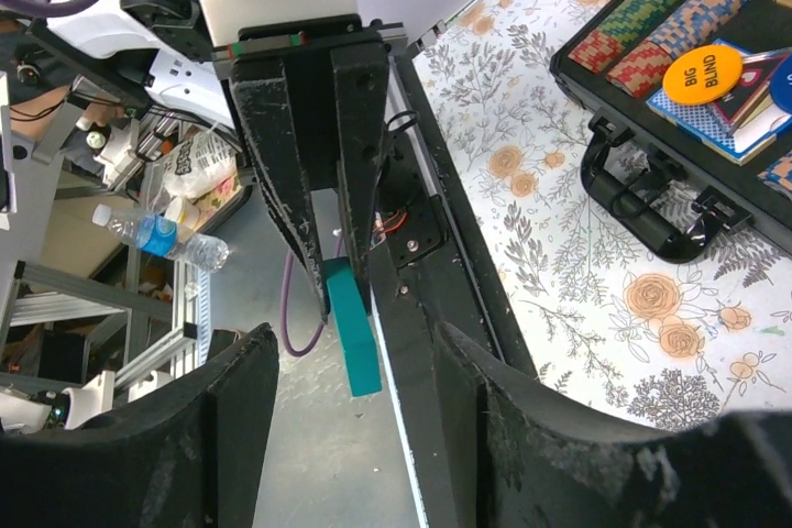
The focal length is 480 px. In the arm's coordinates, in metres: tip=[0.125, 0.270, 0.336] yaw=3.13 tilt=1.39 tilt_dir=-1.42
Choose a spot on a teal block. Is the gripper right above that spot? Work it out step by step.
Teal block: at (358, 341)
Going straight down, the gripper lands at: (627, 431)
Gap right in the image: about -0.023 m
Gap up in the image: about 0.007 m
Image right, in the arm's axes = (cos(yaw), sin(yaw)) = (cos(3.13), sin(3.13)) = (-1.000, 0.012)
Image up, in the arm's axes = (-sin(yaw), cos(yaw)) = (-0.012, -1.000)
Move = gap right * image right + gap up * image up = -0.023 * (-1.000, 0.012) + 0.007 * (-0.012, -1.000) = (0.023, -0.007) m
Target = tip + move = (0.125, 0.270) + (0.023, -0.007) = (0.148, 0.263) m
Length of the move = sqrt(0.023^2 + (-0.007)^2) = 0.024 m
Lined up (within 0.02 m)? 0.024 >= 0.02, so no
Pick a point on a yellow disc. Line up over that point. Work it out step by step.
Yellow disc: at (701, 77)
Going straight down, the gripper lands at: (627, 431)
Gap right in the image: about 0.122 m
Gap up in the image: about 0.233 m
Image right, in the arm's axes = (cos(yaw), sin(yaw)) = (cos(3.13), sin(3.13)) = (-1.000, 0.012)
Image up, in the arm's axes = (-sin(yaw), cos(yaw)) = (-0.012, -1.000)
Move = gap right * image right + gap up * image up = 0.122 * (-1.000, 0.012) + 0.233 * (-0.012, -1.000) = (-0.125, -0.232) m
Target = tip + move = (0.125, 0.270) + (-0.125, -0.232) = (0.000, 0.038) m
Length of the move = sqrt((-0.125)^2 + (-0.232)^2) = 0.264 m
Lined up before moving (within 0.02 m)? 0.264 >= 0.02, so no
